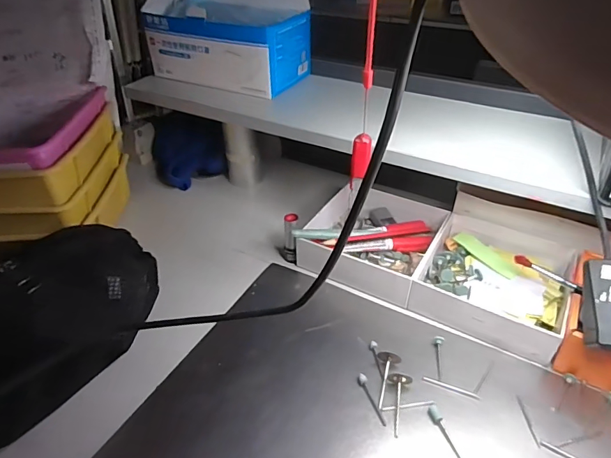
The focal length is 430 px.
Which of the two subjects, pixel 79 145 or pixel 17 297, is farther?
pixel 79 145

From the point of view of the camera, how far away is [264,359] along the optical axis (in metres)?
0.392

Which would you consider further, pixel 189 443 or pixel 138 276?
pixel 138 276

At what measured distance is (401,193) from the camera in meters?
0.601

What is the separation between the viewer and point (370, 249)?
477mm

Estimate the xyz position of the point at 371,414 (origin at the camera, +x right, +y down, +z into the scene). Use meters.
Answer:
(0.053, 0.148, 0.345)

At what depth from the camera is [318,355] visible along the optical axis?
0.393m

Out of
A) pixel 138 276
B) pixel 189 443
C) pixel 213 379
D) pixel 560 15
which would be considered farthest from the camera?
pixel 138 276

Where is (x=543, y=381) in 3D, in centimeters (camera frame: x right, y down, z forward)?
(20.2, 13.0, 36.8)

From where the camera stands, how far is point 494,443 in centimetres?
32.4

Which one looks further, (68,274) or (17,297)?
(68,274)

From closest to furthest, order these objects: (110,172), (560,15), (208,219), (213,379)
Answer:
(560,15)
(213,379)
(110,172)
(208,219)

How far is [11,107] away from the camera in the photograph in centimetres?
51.6

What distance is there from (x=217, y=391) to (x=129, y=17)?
18.26 inches

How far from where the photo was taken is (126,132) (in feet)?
2.161

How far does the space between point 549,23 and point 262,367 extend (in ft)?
1.082

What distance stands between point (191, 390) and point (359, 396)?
0.142m

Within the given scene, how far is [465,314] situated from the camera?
1.318ft

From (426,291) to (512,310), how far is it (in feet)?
0.259

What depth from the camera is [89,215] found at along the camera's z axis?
1.539 ft

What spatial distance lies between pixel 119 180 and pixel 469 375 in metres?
0.465

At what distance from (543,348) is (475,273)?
0.094 m

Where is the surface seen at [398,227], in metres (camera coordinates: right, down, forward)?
(0.107, -0.002, 0.499)
